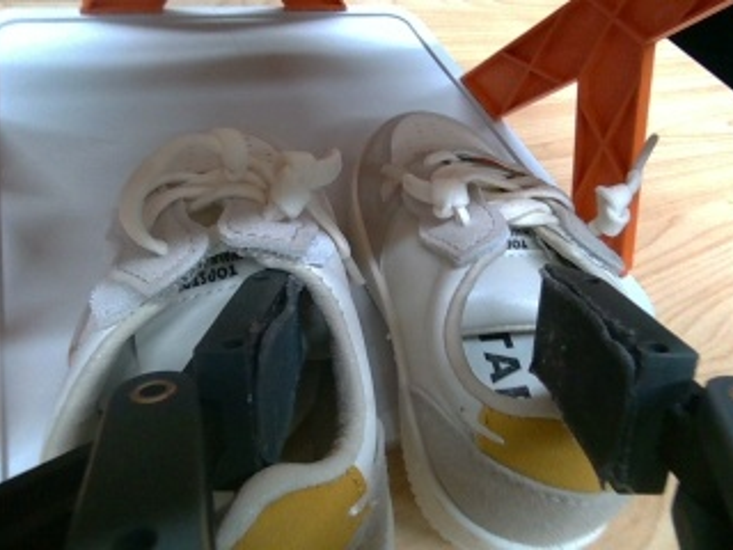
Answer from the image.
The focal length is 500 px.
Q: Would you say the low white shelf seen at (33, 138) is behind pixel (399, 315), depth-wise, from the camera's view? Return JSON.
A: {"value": true}
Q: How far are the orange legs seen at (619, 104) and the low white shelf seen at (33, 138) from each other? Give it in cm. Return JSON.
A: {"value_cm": 23.9}
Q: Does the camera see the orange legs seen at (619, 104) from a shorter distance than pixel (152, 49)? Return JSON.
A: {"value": true}
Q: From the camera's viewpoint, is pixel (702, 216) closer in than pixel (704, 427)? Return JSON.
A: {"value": false}
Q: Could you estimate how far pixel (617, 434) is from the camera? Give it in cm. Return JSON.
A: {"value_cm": 7.3}
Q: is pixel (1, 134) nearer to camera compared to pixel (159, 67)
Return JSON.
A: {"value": true}
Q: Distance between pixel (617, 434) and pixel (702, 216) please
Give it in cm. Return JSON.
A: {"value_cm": 25.1}
